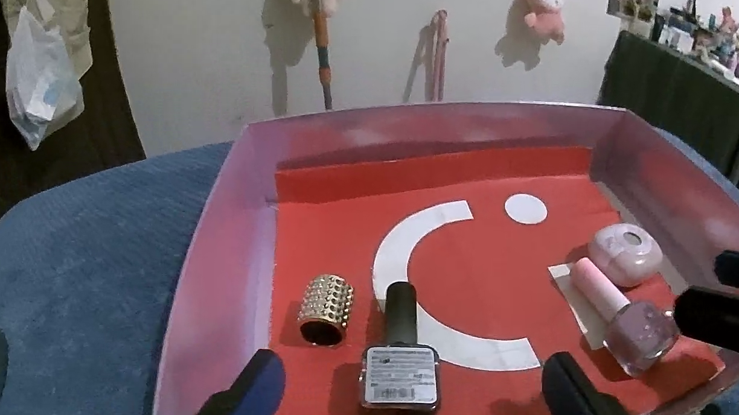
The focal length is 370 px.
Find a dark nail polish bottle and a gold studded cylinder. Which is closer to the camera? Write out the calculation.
Dark nail polish bottle: pixel (398, 371), depth ≈ 15.1 cm
Gold studded cylinder: pixel (326, 313), depth ≈ 17.3 cm
Comparison: 15.1 < 17.3
Answer: dark nail polish bottle
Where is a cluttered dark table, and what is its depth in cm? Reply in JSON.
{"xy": [715, 111], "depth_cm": 82.4}
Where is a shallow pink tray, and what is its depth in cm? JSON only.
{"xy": [202, 263], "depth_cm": 14.3}
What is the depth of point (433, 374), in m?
0.151
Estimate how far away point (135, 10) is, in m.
0.723
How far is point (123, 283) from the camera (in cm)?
20.6
